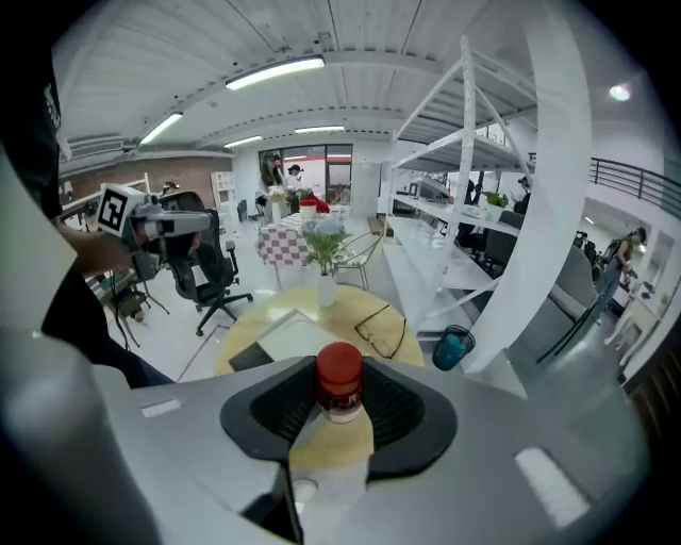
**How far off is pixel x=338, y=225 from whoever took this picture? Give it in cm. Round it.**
45 centimeters.

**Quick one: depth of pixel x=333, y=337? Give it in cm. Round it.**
37 centimeters.

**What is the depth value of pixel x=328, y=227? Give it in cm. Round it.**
44 centimeters.

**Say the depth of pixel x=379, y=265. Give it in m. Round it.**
2.40 meters.

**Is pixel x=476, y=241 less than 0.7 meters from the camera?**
No.

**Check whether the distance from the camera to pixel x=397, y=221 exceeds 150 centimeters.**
Yes.

